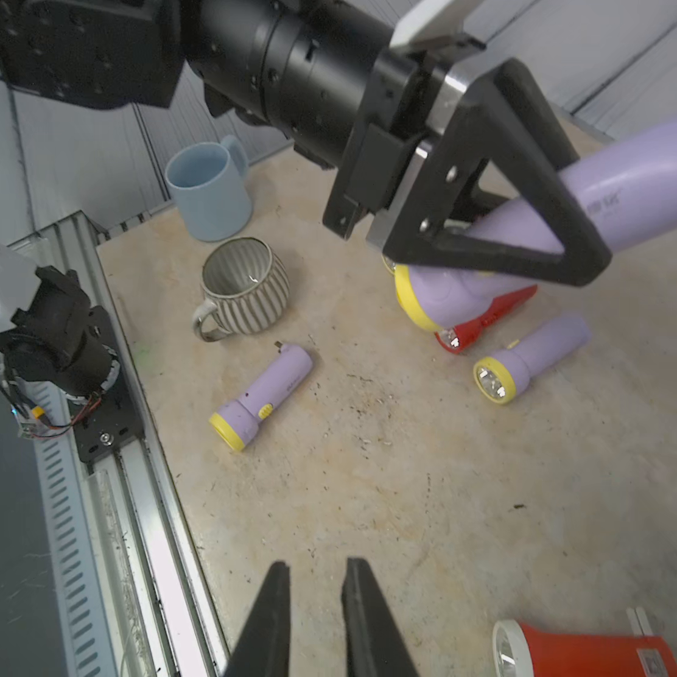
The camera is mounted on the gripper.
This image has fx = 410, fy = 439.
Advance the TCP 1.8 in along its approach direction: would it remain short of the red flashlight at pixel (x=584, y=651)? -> yes
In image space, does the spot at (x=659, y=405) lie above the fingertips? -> Yes.
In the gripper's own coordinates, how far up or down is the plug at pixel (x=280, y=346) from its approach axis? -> The gripper's vertical error to the plug at pixel (x=280, y=346), expressed in its own frame, is 5.1 in down.
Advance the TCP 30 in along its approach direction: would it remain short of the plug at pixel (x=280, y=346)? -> no
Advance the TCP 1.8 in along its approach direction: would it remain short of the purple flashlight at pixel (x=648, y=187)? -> yes
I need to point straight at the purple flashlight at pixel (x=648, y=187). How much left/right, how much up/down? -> 4.5 in to the right and 2.6 in up, roughly.
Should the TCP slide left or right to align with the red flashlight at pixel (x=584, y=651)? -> Hmm, right.
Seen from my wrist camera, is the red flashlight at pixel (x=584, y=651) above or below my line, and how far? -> Shift 8.8 in down to line up.
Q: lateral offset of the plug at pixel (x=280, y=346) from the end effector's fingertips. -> I'd say 1.9 in to the left.
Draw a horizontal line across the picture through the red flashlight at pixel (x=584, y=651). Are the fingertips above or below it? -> In the picture, the fingertips are above the red flashlight at pixel (x=584, y=651).
